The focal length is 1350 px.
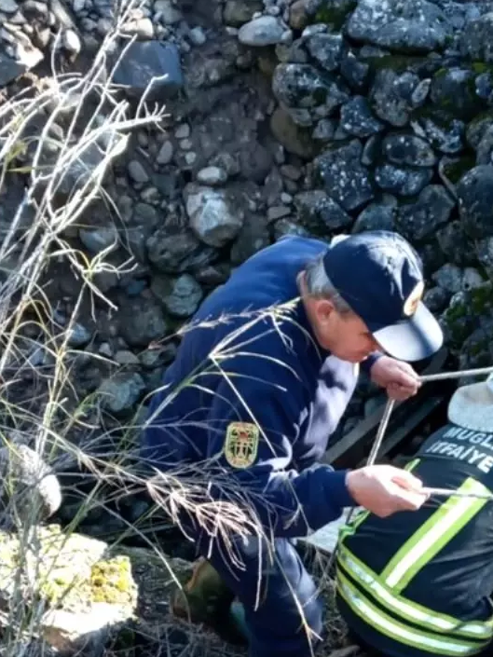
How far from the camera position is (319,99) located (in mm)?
6164

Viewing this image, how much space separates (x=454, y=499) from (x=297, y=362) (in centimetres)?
56

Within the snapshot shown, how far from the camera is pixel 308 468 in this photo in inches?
135

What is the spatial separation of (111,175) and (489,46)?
176cm

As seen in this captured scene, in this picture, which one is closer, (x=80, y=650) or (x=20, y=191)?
(x=80, y=650)

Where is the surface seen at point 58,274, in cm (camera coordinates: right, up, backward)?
(-84, 23, -621)

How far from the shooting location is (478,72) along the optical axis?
5908 mm

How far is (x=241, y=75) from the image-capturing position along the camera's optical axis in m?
6.44

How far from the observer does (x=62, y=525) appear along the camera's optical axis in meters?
5.22

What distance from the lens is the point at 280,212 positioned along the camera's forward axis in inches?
246

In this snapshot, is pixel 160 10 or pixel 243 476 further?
pixel 160 10

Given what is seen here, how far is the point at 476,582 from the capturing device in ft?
11.7

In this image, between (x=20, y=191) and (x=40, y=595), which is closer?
(x=40, y=595)

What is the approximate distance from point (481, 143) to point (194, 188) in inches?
53.0

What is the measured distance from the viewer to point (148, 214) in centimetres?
628

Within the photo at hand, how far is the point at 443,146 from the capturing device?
19.4 feet

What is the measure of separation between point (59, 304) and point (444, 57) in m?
2.01

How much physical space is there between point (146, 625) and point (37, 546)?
0.92 m

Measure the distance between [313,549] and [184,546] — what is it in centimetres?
116

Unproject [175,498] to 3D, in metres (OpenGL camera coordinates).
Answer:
(-0.15, -0.36, -2.88)

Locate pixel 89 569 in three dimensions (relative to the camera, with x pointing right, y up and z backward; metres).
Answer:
(-0.47, -0.71, -3.99)
